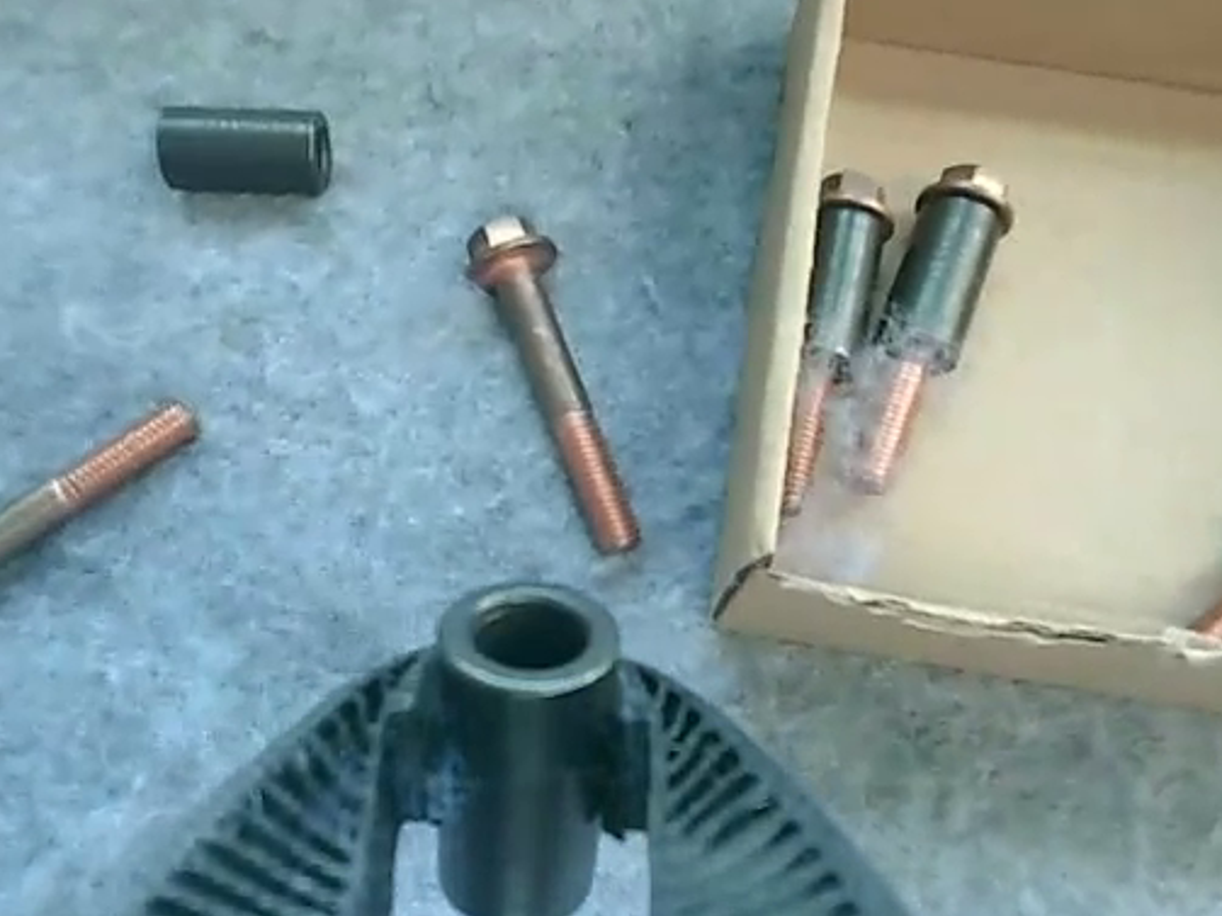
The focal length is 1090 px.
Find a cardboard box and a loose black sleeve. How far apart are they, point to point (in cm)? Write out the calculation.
Cardboard box: at (795, 261), depth ≈ 18.7 cm
Loose black sleeve: at (241, 146), depth ≈ 23.8 cm
Difference across the image ≈ 11.6 cm
Depth difference = 23.8 - 18.7 = 5.1 cm
Distance = √(difference across the image² + depth difference²) = √(11.6² + 5.1²) = 12.7 cm
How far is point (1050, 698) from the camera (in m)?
0.216
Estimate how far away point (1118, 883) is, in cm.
20.5
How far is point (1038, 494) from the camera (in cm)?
22.9
